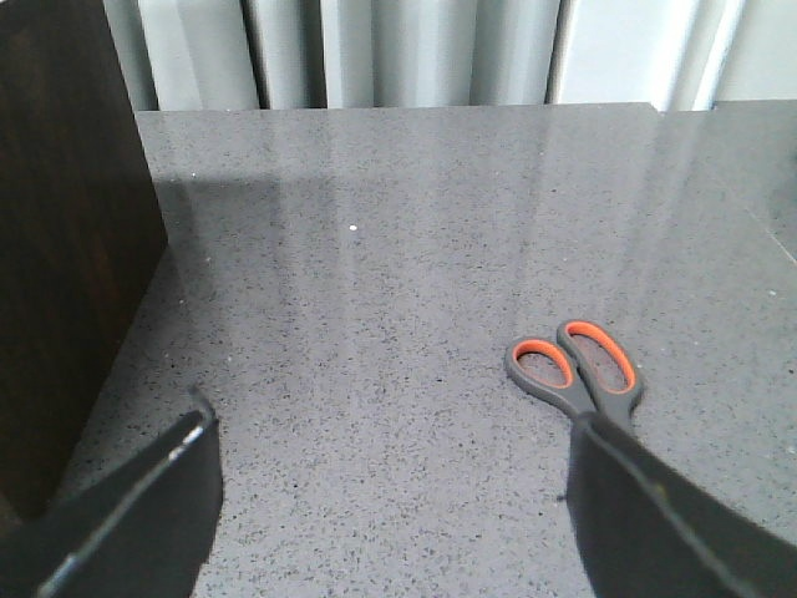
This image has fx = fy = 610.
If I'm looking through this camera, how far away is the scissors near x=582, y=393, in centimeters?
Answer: 36.4 cm
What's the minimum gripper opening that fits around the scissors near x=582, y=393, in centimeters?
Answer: 8.3 cm
